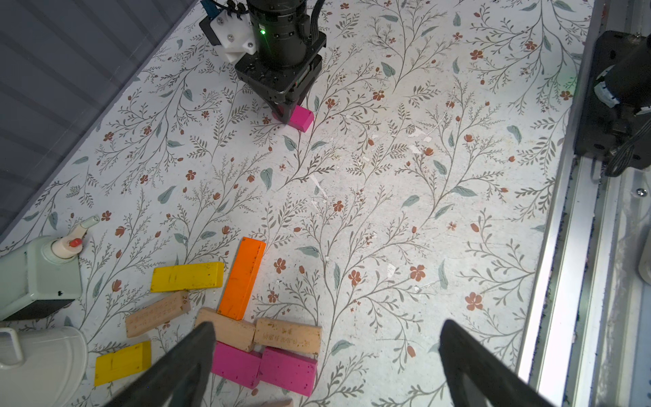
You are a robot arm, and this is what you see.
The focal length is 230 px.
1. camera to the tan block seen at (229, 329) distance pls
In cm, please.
26 cm
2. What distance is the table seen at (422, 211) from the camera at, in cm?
29 cm
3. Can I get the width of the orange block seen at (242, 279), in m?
0.03 m
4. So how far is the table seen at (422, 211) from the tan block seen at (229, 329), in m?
0.27 m
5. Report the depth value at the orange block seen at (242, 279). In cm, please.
28 cm
